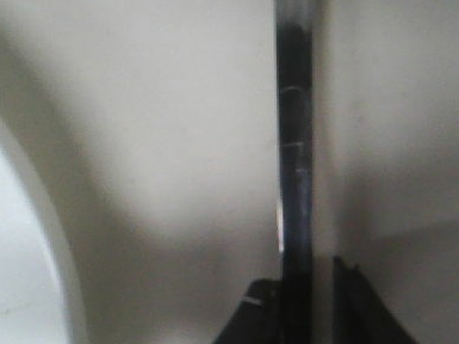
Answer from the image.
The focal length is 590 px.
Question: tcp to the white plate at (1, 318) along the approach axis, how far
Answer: 1.0 cm

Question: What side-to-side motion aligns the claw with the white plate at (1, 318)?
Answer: left 6.7 cm

